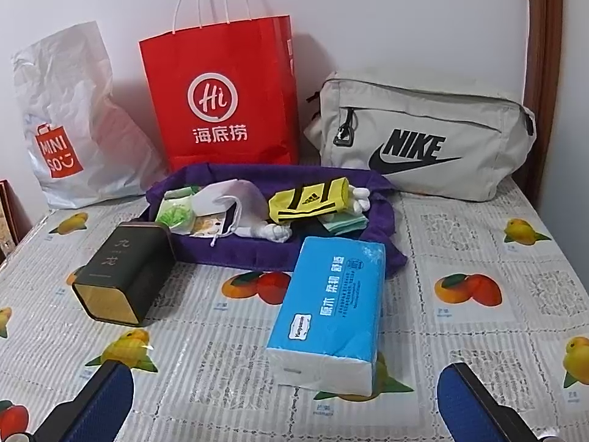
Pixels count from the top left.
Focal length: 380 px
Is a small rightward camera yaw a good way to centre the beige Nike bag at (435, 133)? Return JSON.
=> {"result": "yes"}
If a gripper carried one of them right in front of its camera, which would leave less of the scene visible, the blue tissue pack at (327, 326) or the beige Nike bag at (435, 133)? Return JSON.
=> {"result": "the beige Nike bag"}
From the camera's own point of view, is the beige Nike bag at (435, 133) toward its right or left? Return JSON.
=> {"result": "right"}
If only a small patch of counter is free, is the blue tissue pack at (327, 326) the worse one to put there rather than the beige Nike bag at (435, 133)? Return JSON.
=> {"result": "no"}
